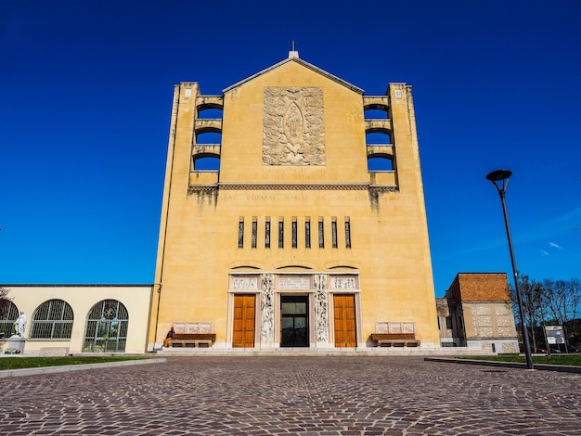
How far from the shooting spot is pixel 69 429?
3857 millimetres

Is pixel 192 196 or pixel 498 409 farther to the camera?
pixel 192 196

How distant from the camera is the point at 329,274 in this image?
2814cm

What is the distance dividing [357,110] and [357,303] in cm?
1569

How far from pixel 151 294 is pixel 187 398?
77.8 ft

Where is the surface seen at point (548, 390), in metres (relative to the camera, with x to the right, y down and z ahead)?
(4.39, 2.92, 6.84)

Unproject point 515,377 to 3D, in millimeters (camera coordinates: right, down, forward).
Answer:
(5214, 3687, 9328)

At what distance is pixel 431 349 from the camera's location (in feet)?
77.5

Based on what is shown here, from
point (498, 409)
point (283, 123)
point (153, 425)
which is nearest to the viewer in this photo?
point (153, 425)

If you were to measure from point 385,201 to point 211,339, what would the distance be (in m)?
15.8

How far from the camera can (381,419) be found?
168 inches

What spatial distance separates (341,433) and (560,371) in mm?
9945

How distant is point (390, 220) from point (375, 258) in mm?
3163

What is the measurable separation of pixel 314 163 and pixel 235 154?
20.2ft

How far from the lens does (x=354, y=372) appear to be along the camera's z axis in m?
10.8

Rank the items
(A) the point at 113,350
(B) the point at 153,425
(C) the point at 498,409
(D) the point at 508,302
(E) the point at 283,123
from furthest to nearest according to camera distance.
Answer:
(D) the point at 508,302, (E) the point at 283,123, (A) the point at 113,350, (C) the point at 498,409, (B) the point at 153,425

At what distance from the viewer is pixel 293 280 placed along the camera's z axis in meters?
28.2

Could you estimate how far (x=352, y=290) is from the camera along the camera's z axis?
27.9 meters

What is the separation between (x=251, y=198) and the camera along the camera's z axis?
29.9m

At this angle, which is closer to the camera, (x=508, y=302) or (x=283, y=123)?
(x=283, y=123)

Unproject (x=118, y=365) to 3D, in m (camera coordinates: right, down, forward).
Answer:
(-5.81, 4.99, 13.58)

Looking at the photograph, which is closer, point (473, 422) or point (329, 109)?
point (473, 422)

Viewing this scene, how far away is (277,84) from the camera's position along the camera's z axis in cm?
3381
